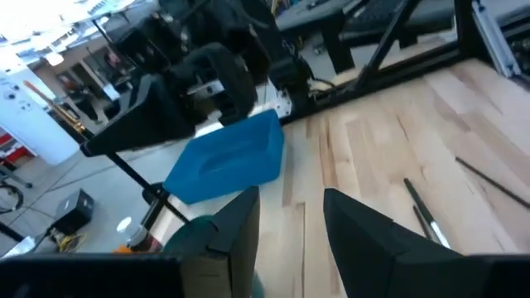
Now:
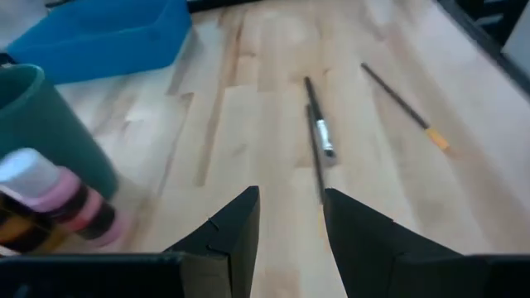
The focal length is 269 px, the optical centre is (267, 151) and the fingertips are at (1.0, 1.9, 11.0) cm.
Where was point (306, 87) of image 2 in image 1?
[408, 188]
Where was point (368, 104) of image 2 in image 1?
[477, 200]
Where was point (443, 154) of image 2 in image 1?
out of view
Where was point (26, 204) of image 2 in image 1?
out of view
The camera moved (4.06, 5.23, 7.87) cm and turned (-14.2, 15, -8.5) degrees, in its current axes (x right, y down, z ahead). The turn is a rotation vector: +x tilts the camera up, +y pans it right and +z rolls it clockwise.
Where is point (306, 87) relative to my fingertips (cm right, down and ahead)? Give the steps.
Same point in image 1: (408, 188)
Lens distortion: small
Corrected for the turn = (408, 188) rotated by (14.2, -15, 8.5) degrees = (325, 134)
Shift in y = 134 − 87 = 47 px
Pixels from centre = 134 − 151 = -17 px
Depth = (focal length × move down − pixels from centre × move ahead) ÷ shift = (269 × 5.23 − (-17) × 7.87) ÷ 47 = (1406.87 − (-133.79)) ÷ 47 = 1540.66 ÷ 47 = 32.8 cm
Right of the camera = (x − centre x) × depth ÷ focal length = (306 − 267) × 32.8 ÷ 269 = 4.8 cm
Down from the camera = (y − centre y) × depth ÷ focal length = (87 − 151) × 32.8 ÷ 269 = -7.8 cm
Offset = (right, down, depth) − fingertips = (4.8, -7.8, 32.8) − (1.0, 1.9, 11.0) = (3.8, -9.7, 21.8) cm
Is that point where the fingertips would close? no
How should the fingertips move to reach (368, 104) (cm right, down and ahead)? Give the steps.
Same point in image 1: (477, 200)
Lens distortion: small
Corrected for the turn = (477, 200) rotated by (14.2, -15, 8.5) degrees = (375, 151)
Shift in y = 151 − 104 = 47 px
Pixels from centre = 151 − 151 = 0 px
Depth = (focal length × move down − pixels from centre × move ahead) ÷ shift = (269 × 5.23 − 0 × 7.87) ÷ 47 = (1406.87 − 0) ÷ 47 = 1406.87 ÷ 47 = 29.9 cm
Right of the camera = (x − centre x) × depth ÷ focal length = (368 − 267) × 29.9 ÷ 269 = 11.2 cm
Down from the camera = (y − centre y) × depth ÷ focal length = (104 − 151) × 29.9 ÷ 269 = -5.2 cm
Offset = (right, down, depth) − fingertips = (11.2, -5.2, 29.9) − (1.0, 1.9, 11.0) = (10.2, -7.1, 18.9) cm
Is that point where the fingertips would close? no
